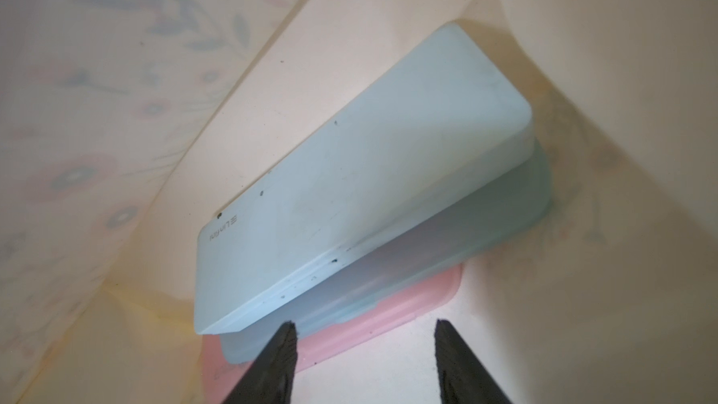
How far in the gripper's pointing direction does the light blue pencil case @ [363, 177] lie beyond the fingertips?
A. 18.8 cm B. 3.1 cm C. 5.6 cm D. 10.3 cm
C
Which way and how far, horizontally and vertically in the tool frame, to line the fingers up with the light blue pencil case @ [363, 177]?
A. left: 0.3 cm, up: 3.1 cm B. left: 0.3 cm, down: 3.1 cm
A
